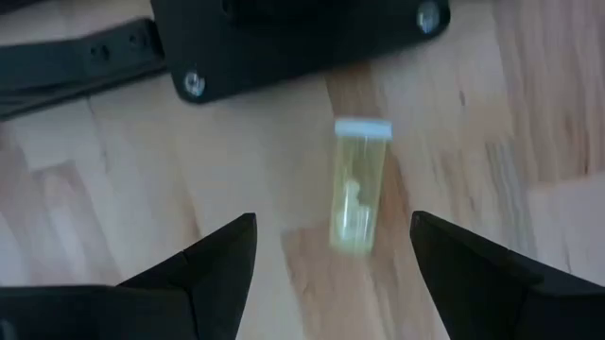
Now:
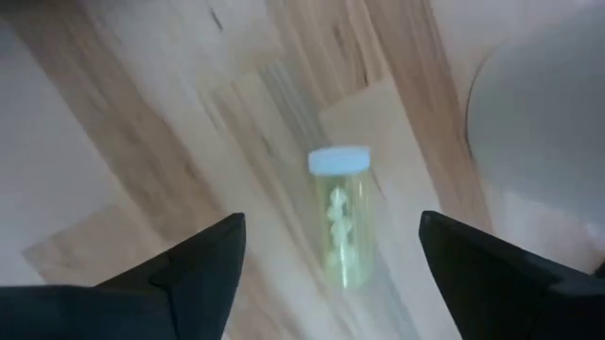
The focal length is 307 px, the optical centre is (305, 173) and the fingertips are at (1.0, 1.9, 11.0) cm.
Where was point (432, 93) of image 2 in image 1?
out of view
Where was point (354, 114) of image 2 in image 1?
[564, 198]
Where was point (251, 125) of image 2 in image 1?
[465, 186]
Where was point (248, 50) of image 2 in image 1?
[481, 126]
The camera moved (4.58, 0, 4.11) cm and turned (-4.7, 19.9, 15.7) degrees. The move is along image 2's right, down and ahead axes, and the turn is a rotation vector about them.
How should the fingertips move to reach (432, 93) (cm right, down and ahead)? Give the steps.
In image 1: out of view, so can't triangulate
Estimated depth ≈ 16.1 cm
Right of the camera = (x - centre x) · depth / focal length = (432 - 305) · 16.1 / 307 = 6.7 cm
Down from the camera = (y - centre y) · depth / focal length = (93 - 173) · 16.1 / 307 = -4.2 cm
From the fingertips = (right, down, depth) - fingertips = (6.7, -4.2, 16.1) - (1.0, 1.9, 11.0) = (5.7, -6.1, 5.1) cm
Between the fingers? no
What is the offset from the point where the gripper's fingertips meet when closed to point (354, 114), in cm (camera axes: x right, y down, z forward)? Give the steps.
In image 1: (564, 198)
Lens distortion: small
Without the rotation = (564, 198) rotated by (4.7, -19.9, -15.7) degrees = (415, 125)
Shift in x = 415 - 354 = 61 px
Pixels from centre = 415 - 305 = 110 px
Depth = (focal length · move right - pixels from centre · move ahead) / shift = (307 · 4.58 - 110 · 4.11) / 61 = (1406.06 - 452.1) / 61 = 953.96 / 61 = 15.6 cm
Right of the camera = (x - centre x) · depth / focal length = (354 - 305) · 15.6 / 307 = 2.5 cm
Down from the camera = (y - centre y) · depth / focal length = (114 - 173) · 15.6 / 307 = -3.0 cm
From the fingertips = (right, down, depth) - fingertips = (2.5, -3.0, 15.6) - (1.0, 1.9, 11.0) = (1.5, -4.9, 4.6) cm
Between the fingers? no
